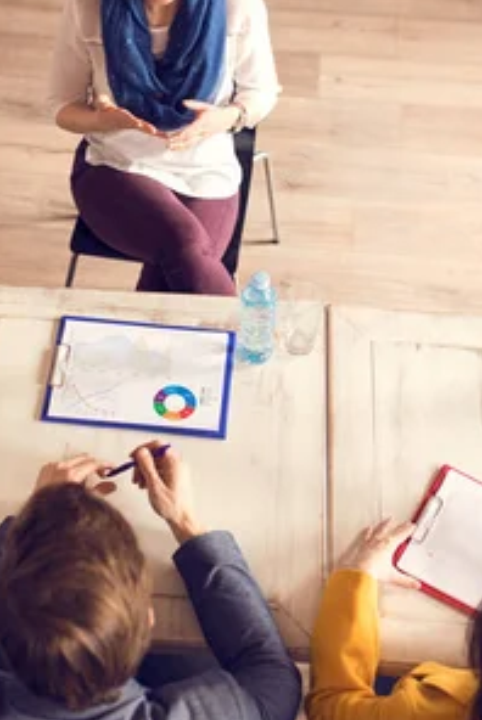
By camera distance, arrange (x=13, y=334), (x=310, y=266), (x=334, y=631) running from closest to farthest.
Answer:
(x=334, y=631)
(x=13, y=334)
(x=310, y=266)

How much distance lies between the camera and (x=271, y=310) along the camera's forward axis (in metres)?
2.28

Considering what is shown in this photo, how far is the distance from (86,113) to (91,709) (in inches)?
62.2

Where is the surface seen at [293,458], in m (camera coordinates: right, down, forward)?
(0.09, 0.18, 2.19)

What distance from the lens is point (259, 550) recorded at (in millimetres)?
2086

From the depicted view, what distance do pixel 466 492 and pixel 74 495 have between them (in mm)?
793

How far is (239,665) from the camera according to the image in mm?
1899

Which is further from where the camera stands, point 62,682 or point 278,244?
point 278,244

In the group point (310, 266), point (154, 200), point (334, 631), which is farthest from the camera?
point (310, 266)

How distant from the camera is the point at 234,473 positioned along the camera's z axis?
7.11 feet

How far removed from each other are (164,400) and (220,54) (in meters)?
0.92

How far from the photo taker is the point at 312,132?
376 centimetres

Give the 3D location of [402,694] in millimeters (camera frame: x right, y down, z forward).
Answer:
(244, 507, 1852)

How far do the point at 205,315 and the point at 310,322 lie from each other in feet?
0.69

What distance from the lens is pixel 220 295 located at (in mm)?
2645

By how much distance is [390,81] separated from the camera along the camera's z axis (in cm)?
389

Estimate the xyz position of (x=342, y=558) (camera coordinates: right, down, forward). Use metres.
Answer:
(0.17, 0.34, 2.08)

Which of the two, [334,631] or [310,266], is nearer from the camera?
[334,631]

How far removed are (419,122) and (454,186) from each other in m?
0.28

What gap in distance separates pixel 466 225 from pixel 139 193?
4.01ft

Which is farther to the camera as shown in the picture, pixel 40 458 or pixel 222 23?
pixel 222 23

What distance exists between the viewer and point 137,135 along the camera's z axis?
9.19 ft

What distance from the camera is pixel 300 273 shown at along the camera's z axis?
11.4 feet
